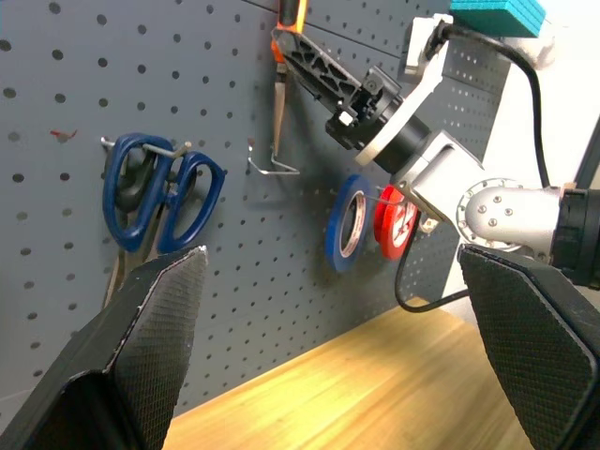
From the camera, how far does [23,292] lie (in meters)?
0.24

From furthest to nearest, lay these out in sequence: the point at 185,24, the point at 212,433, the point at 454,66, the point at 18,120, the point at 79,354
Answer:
the point at 454,66
the point at 212,433
the point at 185,24
the point at 18,120
the point at 79,354

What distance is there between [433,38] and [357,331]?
0.42 meters

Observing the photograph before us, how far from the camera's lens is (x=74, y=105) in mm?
223

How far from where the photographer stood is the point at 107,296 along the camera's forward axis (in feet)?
0.90

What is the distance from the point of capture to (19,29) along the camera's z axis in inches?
7.68

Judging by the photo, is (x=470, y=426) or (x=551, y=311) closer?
(x=551, y=311)

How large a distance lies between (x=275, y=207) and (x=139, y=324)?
0.984ft

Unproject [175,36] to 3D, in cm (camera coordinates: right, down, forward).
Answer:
(-8.3, -13.0, 24.8)

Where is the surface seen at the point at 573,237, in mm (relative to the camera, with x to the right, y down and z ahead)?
(179, 7, 236)

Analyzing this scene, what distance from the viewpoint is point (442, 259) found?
70.9 cm

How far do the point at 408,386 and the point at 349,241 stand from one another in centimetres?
20.9

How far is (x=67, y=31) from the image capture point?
209mm

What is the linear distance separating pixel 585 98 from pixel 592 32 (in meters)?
0.10

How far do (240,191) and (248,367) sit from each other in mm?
222

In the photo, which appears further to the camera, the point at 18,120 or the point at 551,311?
the point at 18,120

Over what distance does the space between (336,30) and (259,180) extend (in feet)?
0.51

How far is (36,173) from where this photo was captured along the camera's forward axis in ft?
0.72

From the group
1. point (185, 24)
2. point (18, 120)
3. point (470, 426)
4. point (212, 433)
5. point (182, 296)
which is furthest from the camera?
point (470, 426)

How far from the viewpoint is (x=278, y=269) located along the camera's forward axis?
0.40 m

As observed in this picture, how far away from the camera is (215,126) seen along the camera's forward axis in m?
0.29

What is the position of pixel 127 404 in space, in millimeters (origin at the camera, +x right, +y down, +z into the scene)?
(-29, 30, 62)

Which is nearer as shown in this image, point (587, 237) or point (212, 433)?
point (587, 237)
